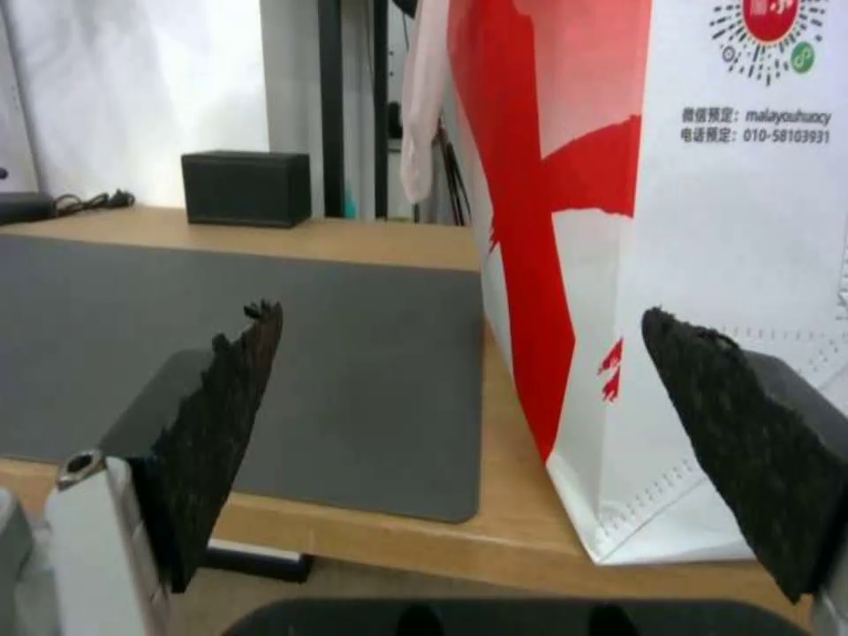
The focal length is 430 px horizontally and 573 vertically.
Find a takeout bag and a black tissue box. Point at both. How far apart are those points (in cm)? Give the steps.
Takeout bag: pixel (654, 147), depth ≈ 18.7 cm
Black tissue box: pixel (234, 188), depth ≈ 79.3 cm
Gap across the image ≈ 46.9 cm
Depth gap = 79.3 − 18.7 = 60.6 cm
Straight-line distance = √(gap across the image² + depth gap²) = √(46.9² + 60.6²) = 76.6 cm
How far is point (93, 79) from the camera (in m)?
0.916
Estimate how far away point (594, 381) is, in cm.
22.1
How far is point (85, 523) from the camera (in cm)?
6.6
